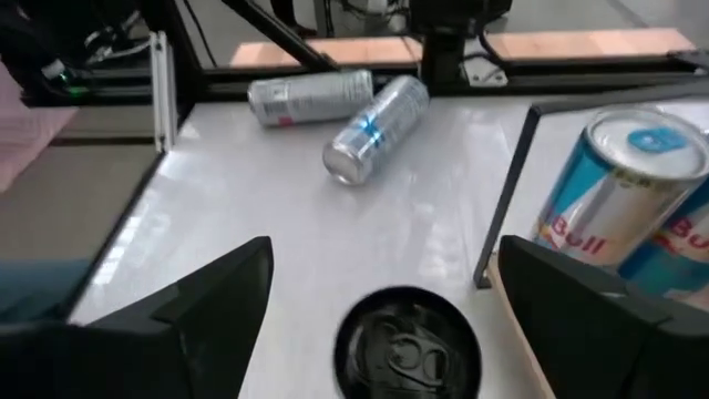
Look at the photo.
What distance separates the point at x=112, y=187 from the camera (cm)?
About 153.9 cm

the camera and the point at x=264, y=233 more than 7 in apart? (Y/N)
Y

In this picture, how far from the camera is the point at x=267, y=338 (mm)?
About 299 mm

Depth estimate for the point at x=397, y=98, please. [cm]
About 42.3 cm

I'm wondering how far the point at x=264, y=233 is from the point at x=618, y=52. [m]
About 0.594 m

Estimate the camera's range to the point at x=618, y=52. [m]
About 0.551 m

